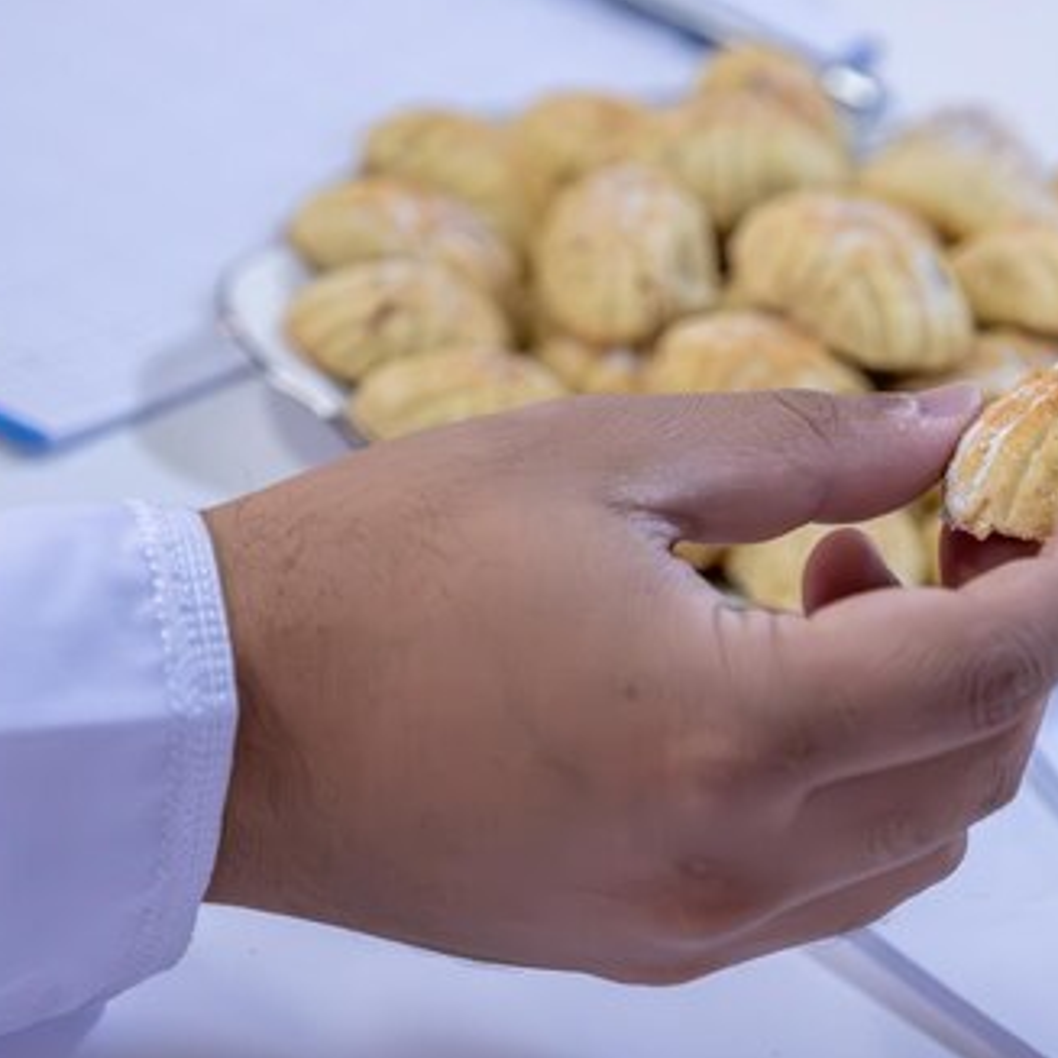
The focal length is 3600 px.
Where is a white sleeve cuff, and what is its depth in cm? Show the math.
Pixel: (69, 758)
Opposite edges: (24, 1024), (108, 512)
Size in the image = sqrt((108 - 24)^2 + (1024 - 512)^2) = 519 px
True size ≈ 9.5 cm
Distance = focal length * true size / size in the image = 3600 * 9.5 / 519 = 65.9 cm
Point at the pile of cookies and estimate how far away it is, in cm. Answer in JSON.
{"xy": [849, 308], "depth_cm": 83.1}
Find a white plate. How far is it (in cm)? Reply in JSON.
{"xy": [325, 393], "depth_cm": 83.4}
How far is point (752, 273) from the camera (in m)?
0.86
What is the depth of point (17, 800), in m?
0.65
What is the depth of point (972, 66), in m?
1.10
